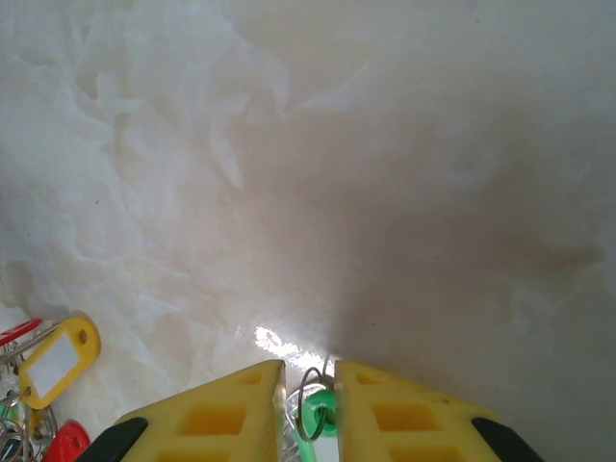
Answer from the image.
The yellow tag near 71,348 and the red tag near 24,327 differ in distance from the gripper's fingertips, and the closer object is the yellow tag.
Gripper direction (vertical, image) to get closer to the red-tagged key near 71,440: down.
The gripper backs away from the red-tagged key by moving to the right.
